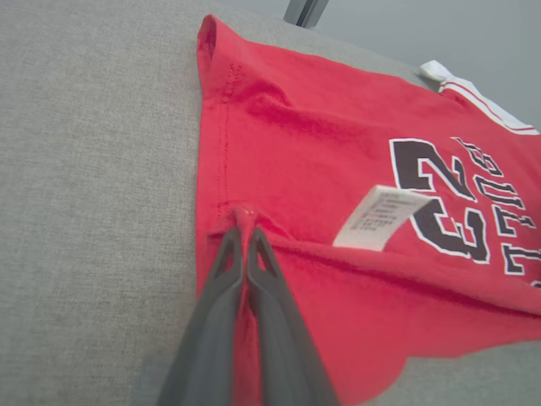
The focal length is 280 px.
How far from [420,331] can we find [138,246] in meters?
0.165

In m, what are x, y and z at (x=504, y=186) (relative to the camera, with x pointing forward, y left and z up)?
(0.266, -0.218, 0.015)

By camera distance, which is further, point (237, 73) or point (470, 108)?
point (470, 108)

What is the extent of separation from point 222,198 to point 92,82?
116mm

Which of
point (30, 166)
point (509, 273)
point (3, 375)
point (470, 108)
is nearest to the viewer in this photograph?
point (3, 375)

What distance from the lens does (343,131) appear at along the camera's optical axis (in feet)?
0.693

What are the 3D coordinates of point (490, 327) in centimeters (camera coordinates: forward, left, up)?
(18.1, -14.3, -8.1)

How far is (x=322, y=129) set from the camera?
20.6 centimetres

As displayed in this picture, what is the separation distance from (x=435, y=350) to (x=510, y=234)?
13.3 centimetres

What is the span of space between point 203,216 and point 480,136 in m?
0.301

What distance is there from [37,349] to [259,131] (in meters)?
0.165

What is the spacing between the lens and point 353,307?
151 mm

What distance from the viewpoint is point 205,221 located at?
0.144 metres

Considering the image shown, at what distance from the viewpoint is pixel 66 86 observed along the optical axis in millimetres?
160

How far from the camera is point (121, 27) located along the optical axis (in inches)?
8.17

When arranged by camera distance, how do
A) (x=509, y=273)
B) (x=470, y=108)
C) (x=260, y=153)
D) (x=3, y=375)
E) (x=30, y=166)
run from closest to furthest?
1. (x=3, y=375)
2. (x=30, y=166)
3. (x=260, y=153)
4. (x=509, y=273)
5. (x=470, y=108)

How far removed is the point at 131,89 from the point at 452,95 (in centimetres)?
31.7

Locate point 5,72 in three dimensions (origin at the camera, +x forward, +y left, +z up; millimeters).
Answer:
(152, 160, 80)

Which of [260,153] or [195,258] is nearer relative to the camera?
[195,258]

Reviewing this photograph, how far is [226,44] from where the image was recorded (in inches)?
7.23

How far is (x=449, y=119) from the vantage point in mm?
288

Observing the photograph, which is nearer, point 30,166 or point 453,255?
point 30,166

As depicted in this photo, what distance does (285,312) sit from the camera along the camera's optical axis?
68 mm
